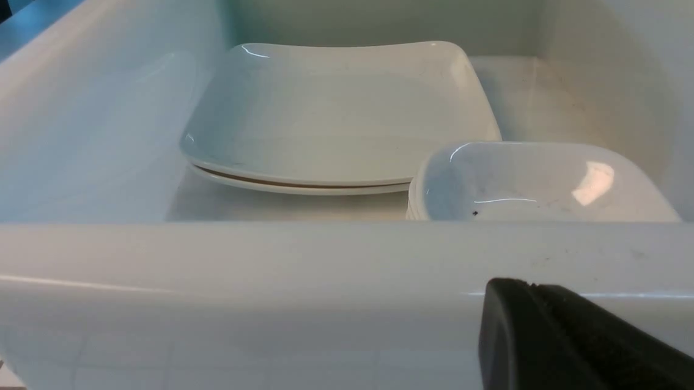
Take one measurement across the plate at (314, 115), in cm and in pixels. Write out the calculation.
True size ≈ 24.1 cm
Edges: (191, 116), (492, 112)
Size in pixels = √((492 - 191)² + (116 - 112)²) = 301 px
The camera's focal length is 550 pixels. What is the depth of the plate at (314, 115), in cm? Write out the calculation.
Depth = focal length × true size / size in pixels = 550 × 24.1 / 301 = 44.0 cm
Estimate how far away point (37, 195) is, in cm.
25.0
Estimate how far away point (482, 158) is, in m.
0.32
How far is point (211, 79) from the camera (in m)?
0.50
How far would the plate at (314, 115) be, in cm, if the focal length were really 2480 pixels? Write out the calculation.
Depth = focal length × true size / size in pixels = 2480 × 24.1 / 301 = 198.6 cm
